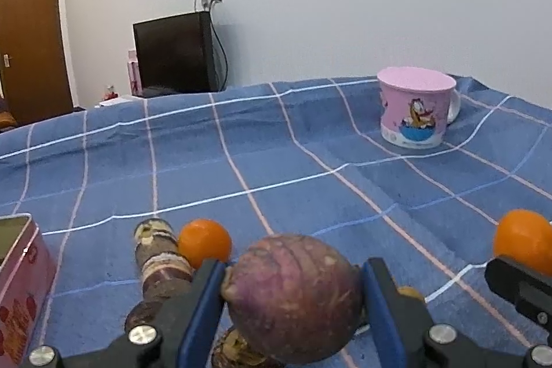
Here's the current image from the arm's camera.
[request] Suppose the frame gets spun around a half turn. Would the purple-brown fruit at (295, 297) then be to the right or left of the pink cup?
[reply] right
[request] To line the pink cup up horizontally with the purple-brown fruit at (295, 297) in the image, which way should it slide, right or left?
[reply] left
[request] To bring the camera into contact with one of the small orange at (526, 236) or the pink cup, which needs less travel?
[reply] the small orange
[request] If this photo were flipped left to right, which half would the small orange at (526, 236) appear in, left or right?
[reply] left
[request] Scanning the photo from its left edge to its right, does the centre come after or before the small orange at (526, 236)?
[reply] before
